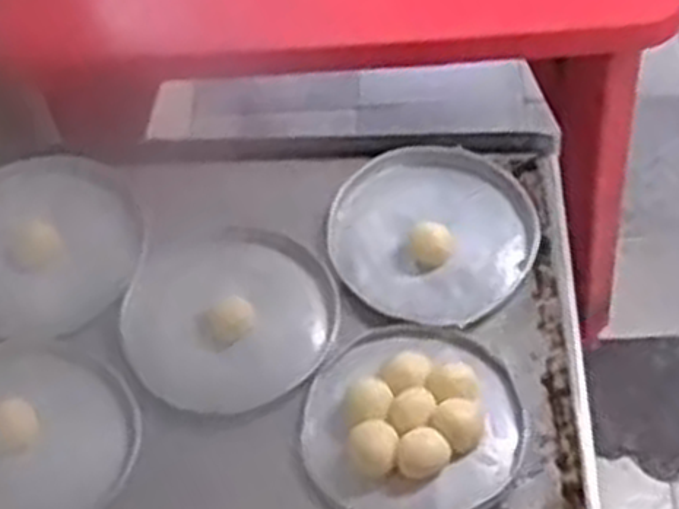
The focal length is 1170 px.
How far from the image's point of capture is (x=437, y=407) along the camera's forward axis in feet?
2.482

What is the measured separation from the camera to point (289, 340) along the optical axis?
810 mm

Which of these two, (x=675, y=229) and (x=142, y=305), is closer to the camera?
(x=142, y=305)

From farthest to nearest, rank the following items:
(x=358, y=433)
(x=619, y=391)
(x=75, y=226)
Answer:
(x=619, y=391)
(x=75, y=226)
(x=358, y=433)

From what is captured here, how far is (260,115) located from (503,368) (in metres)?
1.333

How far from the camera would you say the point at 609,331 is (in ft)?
5.713

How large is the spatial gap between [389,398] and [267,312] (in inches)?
4.37

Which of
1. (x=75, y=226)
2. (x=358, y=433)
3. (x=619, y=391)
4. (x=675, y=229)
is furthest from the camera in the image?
(x=675, y=229)

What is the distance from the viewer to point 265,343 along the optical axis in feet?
2.644

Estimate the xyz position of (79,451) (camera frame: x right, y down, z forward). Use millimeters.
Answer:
(-169, 128, 771)

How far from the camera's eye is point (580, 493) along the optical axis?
745 millimetres

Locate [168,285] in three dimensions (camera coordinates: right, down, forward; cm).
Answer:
(-12.0, 2.1, 82.9)

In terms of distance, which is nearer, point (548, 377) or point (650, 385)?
point (548, 377)

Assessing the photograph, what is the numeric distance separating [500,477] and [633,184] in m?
1.257

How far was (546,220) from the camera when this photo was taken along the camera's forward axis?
2.821 ft

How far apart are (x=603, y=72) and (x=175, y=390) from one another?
0.704m

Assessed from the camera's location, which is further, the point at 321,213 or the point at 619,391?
the point at 619,391

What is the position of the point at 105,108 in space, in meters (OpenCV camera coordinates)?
(-0.254, -0.159, 1.276)

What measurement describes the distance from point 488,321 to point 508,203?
94 millimetres

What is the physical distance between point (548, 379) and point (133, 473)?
0.928ft

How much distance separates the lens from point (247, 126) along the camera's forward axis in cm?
206.8

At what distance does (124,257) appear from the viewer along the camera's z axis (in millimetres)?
839

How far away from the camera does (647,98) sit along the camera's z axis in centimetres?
204.3
